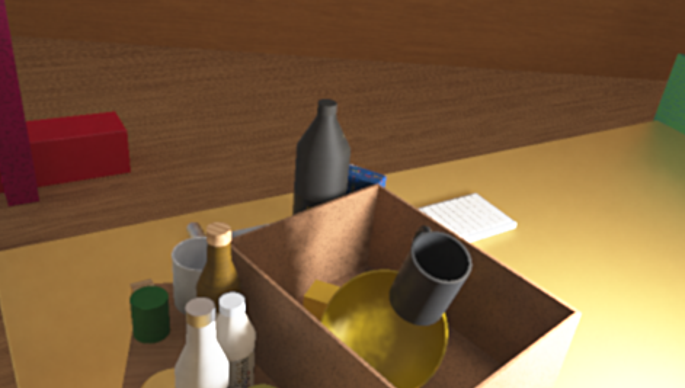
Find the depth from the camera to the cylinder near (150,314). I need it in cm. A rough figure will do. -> Around 95 centimeters.
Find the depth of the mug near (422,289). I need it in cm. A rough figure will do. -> Around 84 centimeters.
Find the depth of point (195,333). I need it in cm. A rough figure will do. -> Around 72 centimeters.
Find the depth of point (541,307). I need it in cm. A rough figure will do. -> Around 90 centimeters.
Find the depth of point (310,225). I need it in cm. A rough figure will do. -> Around 103 centimeters.
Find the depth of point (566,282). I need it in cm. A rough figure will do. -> Around 119 centimeters.
